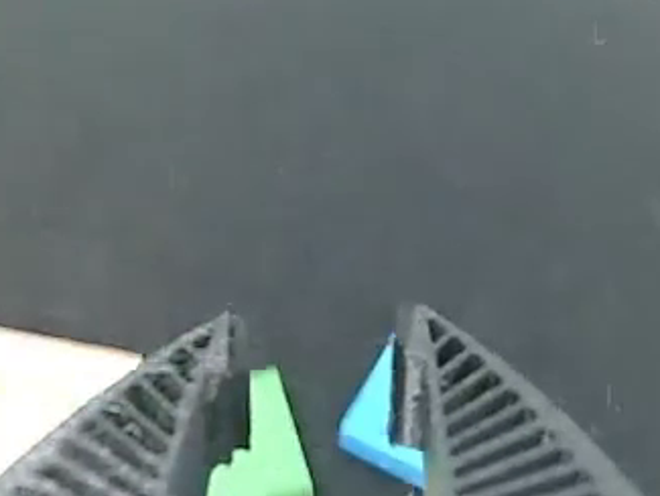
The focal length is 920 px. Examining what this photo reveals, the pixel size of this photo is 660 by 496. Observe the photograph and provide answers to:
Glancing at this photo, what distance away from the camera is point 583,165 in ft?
1.002

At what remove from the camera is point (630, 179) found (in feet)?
0.994

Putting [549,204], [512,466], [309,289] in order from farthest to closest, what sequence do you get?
1. [549,204]
2. [309,289]
3. [512,466]

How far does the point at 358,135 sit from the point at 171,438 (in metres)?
0.210

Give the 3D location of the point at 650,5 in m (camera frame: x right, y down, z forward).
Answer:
(0.132, -0.100, 0.377)

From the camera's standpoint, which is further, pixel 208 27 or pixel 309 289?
pixel 208 27

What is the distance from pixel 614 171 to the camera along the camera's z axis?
12.02 inches

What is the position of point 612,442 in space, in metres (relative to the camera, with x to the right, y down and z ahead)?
(0.071, 0.049, 0.237)

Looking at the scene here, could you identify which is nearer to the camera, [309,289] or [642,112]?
[309,289]

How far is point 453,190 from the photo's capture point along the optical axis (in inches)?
11.49

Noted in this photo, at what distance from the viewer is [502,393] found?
11.1 centimetres

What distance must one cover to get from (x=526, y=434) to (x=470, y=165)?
20.3 cm

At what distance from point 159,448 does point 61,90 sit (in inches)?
8.91

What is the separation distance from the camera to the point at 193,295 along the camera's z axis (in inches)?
10.00

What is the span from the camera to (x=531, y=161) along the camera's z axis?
304mm

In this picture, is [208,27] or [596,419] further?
[208,27]

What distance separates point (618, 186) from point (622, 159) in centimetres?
1.4

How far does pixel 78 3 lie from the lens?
1.118 ft

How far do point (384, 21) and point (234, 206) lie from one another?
4.56 inches

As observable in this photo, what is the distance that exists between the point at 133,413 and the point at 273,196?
17.9cm

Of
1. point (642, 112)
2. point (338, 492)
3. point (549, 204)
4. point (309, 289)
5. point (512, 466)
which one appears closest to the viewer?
point (512, 466)

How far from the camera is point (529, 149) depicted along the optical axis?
12.13 inches

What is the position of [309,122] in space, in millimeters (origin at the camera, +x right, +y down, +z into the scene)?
(-7, -42, 306)
